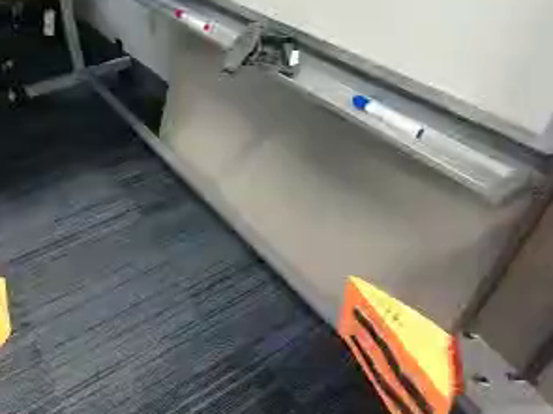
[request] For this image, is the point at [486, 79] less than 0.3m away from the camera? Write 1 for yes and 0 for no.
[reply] 0
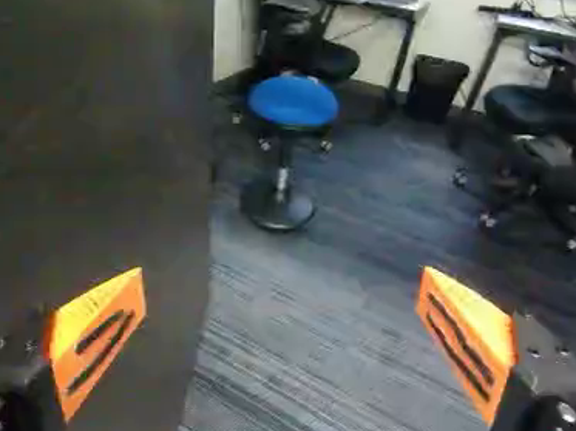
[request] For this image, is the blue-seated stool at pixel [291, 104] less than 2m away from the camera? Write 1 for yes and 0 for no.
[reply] 1
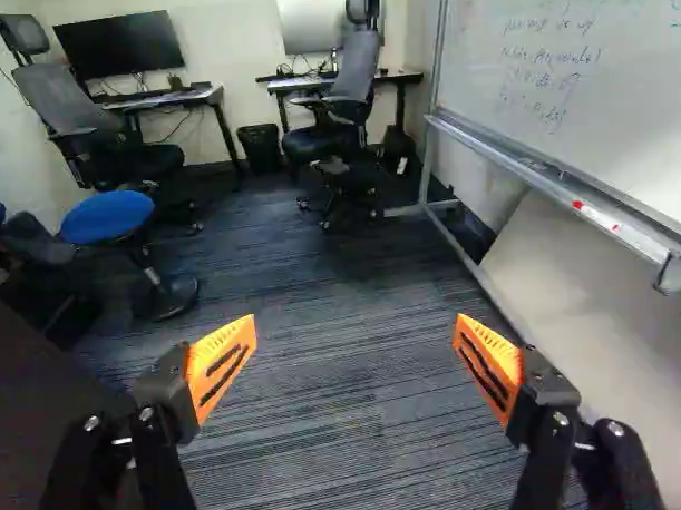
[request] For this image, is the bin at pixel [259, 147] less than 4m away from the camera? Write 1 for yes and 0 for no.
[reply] 1
